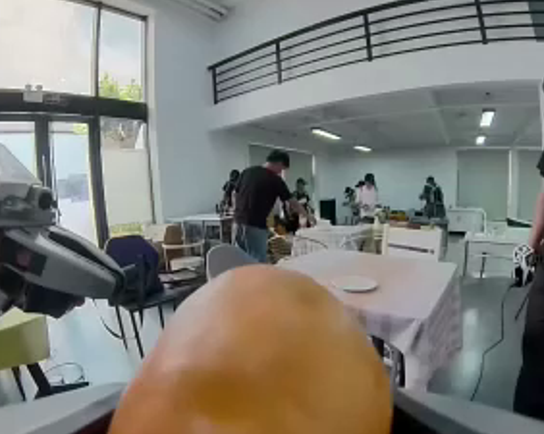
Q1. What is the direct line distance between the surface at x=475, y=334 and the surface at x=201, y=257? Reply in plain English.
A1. From the surface at x=475, y=334 to the surface at x=201, y=257 it is 3.44 meters.

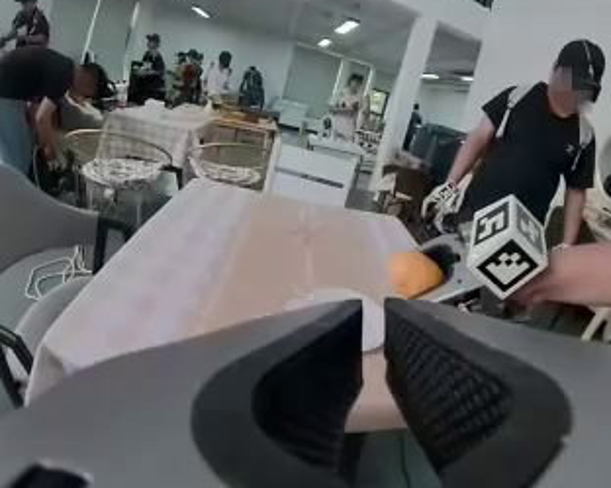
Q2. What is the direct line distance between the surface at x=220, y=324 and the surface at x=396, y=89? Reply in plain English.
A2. From the surface at x=220, y=324 to the surface at x=396, y=89 it is 3.43 meters.

